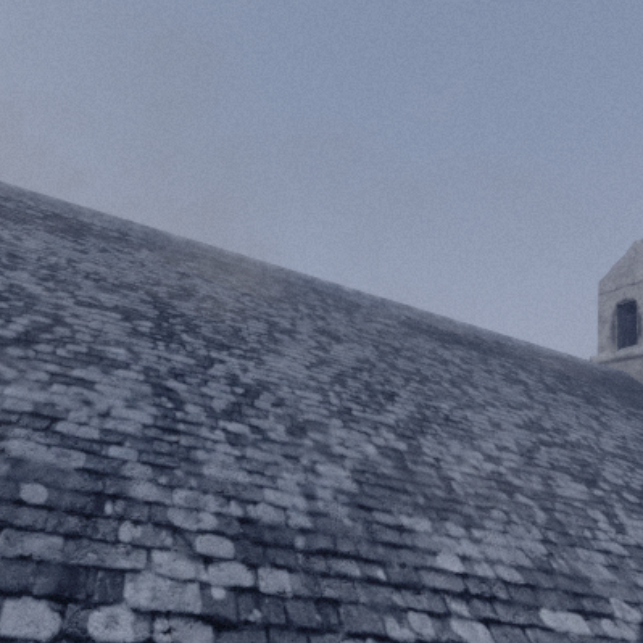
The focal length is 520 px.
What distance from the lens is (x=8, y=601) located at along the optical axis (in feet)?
9.63

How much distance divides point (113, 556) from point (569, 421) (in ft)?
28.3

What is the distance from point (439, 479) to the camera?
6.34 metres

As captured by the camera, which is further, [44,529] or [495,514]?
[495,514]

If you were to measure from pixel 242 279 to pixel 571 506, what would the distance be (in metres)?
6.48

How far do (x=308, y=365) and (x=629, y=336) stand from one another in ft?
40.5

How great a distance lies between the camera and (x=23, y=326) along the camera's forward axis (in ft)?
18.2

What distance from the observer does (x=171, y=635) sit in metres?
3.24

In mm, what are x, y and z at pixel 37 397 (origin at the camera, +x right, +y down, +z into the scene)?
(-2720, 731, 4579)

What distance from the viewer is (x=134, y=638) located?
10.2ft

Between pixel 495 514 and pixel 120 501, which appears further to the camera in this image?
pixel 495 514

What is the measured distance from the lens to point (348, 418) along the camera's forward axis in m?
6.70

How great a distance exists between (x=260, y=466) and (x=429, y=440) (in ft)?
9.25

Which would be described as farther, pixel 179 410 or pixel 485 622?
pixel 179 410

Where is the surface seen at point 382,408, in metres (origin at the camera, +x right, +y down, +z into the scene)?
(0.81, 1.23, 7.32)

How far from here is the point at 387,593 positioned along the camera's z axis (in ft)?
14.5

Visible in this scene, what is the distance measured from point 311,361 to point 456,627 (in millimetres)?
4097

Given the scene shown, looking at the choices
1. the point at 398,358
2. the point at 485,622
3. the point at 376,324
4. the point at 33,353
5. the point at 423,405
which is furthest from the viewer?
the point at 376,324

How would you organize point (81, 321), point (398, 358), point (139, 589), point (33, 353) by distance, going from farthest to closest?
point (398, 358)
point (81, 321)
point (33, 353)
point (139, 589)

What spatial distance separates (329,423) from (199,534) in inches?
103

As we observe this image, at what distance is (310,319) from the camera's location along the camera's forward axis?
944 cm

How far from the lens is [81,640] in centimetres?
295

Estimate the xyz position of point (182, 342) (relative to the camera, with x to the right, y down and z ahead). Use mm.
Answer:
(-1884, 295, 6731)
